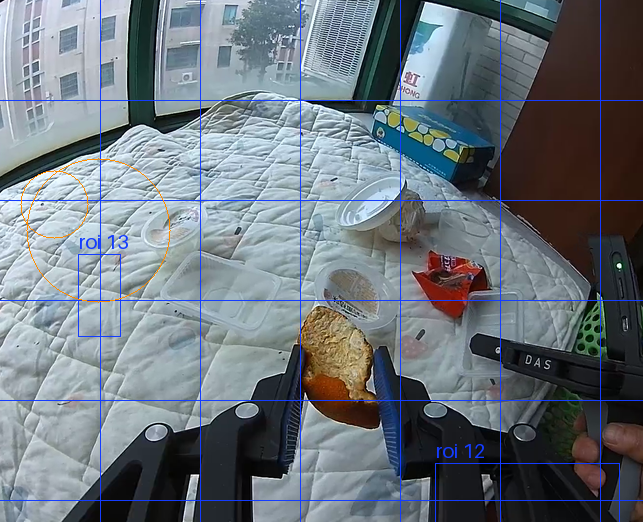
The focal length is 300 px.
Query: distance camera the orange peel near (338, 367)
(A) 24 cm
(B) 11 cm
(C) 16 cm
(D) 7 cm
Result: (B) 11 cm
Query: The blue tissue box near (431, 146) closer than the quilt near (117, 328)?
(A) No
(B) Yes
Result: (A) No
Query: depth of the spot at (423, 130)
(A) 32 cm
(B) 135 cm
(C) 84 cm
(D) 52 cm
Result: (D) 52 cm
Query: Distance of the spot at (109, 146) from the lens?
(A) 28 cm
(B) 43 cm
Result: (B) 43 cm
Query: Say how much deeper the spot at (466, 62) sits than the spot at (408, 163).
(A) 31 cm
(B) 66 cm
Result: (A) 31 cm
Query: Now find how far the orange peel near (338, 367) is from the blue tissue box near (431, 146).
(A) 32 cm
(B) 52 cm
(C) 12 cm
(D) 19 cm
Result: (B) 52 cm
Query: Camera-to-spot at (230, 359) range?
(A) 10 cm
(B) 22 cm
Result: (B) 22 cm
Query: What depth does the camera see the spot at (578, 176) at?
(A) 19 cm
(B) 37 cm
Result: (B) 37 cm
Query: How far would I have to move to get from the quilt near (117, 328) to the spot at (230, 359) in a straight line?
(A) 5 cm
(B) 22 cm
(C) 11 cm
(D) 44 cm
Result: (C) 11 cm
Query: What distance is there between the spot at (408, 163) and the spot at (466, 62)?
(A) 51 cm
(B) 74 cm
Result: (B) 74 cm
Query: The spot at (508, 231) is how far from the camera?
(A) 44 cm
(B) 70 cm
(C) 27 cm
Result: (A) 44 cm
